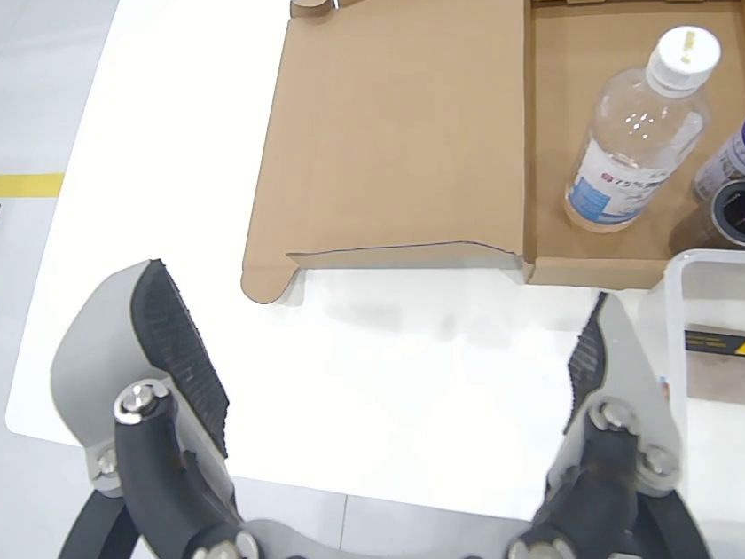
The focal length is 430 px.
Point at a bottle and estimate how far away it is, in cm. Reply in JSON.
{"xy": [651, 114], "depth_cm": 23.2}
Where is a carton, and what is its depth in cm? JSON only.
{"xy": [434, 107], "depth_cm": 38.1}
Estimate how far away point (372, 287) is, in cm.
40.2
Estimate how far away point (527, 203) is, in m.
0.339
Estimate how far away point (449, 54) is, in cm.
38.8
